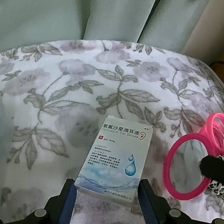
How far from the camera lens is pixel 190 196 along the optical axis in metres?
0.131

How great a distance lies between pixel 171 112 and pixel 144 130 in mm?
111

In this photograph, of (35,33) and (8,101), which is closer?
(8,101)

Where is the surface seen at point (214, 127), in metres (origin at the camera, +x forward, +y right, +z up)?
(0.215, 0.162, -0.018)

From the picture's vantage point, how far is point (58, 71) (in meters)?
0.245

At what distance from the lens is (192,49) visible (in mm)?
351

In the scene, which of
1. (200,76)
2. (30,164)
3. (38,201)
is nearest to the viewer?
(38,201)

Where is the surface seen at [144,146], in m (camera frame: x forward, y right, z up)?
(0.126, 0.027, -0.027)

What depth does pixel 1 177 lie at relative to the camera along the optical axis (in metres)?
0.134

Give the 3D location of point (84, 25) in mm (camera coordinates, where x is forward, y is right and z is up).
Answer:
(268, -48, 166)

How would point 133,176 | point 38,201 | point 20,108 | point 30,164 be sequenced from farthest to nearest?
point 20,108
point 30,164
point 38,201
point 133,176

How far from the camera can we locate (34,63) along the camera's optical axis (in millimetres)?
253

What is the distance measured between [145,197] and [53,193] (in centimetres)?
9.8

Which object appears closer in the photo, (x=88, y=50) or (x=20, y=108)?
(x=20, y=108)

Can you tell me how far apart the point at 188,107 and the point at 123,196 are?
19.9cm

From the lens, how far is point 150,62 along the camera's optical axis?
0.302 metres

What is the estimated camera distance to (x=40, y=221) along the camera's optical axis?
2.34 inches

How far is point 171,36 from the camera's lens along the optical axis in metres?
0.308

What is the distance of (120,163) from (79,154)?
68mm

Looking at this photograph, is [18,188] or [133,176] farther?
[18,188]

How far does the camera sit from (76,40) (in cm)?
28.1

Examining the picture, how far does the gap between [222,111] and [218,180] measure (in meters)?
0.217

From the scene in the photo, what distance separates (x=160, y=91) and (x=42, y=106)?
0.180m
